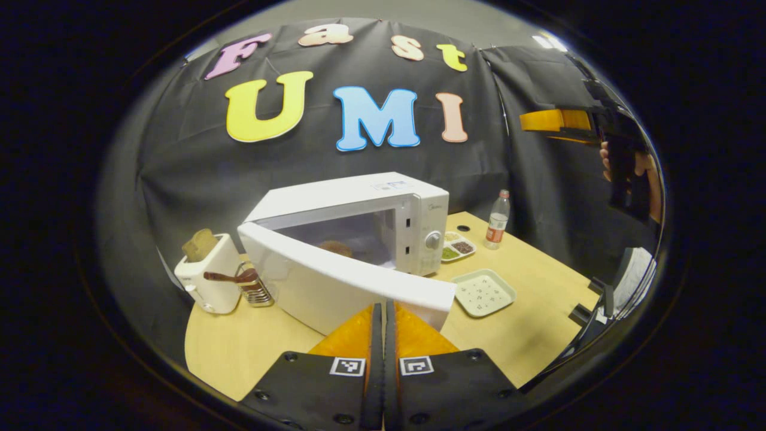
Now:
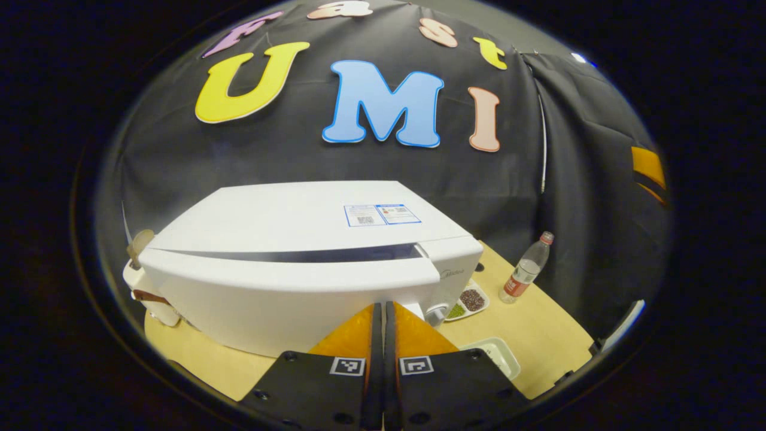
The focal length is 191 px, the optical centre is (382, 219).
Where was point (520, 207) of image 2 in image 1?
[493, 181]
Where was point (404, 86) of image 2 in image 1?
[388, 103]
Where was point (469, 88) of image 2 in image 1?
[437, 95]
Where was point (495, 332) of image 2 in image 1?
[486, 266]
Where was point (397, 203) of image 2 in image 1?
[398, 181]
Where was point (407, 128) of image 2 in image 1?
[395, 134]
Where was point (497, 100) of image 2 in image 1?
[460, 100]
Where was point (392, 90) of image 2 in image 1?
[380, 107]
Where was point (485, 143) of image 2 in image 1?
[454, 136]
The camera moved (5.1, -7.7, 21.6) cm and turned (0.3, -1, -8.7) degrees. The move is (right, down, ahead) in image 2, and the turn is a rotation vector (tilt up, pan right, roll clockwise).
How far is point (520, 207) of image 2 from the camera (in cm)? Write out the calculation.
In image 1: (493, 181)
Lens distortion: too large to triangulate
Depth by eye ≈ 71.7 cm
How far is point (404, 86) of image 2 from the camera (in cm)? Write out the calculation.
In image 1: (388, 103)
Lens distortion: too large to triangulate
Depth by eye ≈ 43.9 cm
